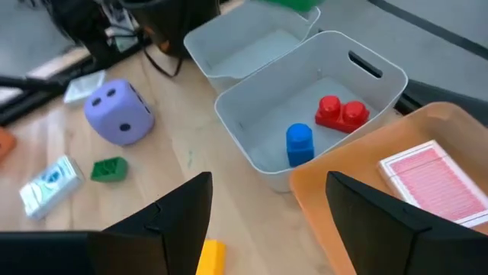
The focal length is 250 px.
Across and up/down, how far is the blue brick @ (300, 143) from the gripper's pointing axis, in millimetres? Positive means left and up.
-53, -50
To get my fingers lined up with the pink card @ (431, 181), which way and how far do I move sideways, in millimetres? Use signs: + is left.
-185
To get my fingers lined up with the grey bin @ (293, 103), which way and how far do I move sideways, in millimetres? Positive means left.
-64
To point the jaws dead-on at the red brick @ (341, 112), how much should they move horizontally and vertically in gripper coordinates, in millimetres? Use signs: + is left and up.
-116, -26
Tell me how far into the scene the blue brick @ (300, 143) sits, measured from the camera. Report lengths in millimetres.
287
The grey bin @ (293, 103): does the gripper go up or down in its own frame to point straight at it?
down
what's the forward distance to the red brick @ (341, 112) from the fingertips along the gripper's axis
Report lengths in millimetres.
222
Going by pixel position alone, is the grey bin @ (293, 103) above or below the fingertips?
above
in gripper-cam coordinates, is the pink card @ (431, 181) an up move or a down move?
down
